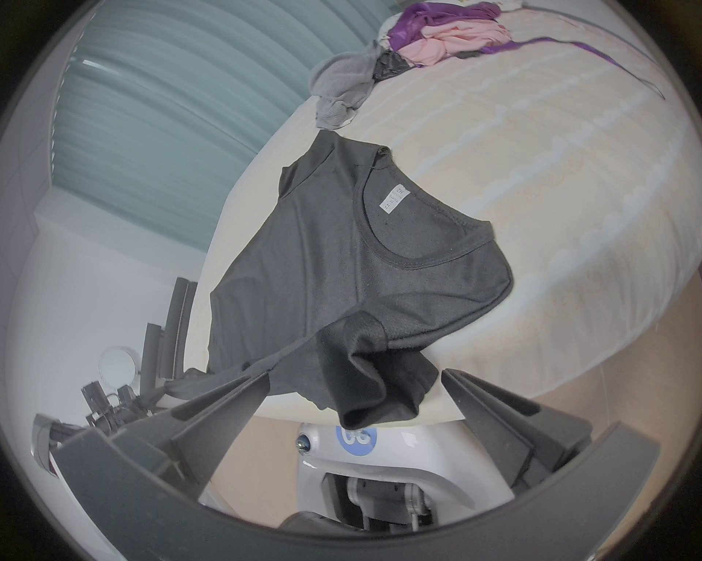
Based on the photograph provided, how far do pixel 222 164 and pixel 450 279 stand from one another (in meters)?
1.99

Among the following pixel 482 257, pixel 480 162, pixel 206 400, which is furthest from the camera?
pixel 480 162

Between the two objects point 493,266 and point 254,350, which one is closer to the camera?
point 493,266

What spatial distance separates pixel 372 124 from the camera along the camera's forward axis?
0.861 feet

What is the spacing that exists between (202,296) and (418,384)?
890mm

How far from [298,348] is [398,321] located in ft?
0.36

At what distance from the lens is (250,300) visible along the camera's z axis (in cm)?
32.0

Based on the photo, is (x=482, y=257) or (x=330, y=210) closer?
(x=482, y=257)

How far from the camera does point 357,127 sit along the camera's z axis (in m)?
0.29

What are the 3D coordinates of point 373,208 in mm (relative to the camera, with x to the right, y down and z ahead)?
(25, -78, 198)

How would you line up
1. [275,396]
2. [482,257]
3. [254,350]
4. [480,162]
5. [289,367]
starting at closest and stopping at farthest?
[482,257], [480,162], [289,367], [275,396], [254,350]

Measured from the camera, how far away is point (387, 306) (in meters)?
0.14

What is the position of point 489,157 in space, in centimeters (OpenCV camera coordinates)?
(12.5, -11.0, 12.7)

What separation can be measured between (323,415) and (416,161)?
0.28 m

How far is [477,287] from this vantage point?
0.359 ft

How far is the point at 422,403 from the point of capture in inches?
4.53

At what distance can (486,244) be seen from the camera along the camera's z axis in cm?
11.2

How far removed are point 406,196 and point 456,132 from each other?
3.96 inches

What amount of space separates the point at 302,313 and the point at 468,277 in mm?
171

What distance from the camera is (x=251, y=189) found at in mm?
676

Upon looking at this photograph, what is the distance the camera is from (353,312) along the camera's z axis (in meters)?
0.16

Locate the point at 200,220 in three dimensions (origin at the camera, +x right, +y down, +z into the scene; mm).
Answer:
(-1694, -678, 1745)

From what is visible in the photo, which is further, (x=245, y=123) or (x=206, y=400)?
(x=245, y=123)
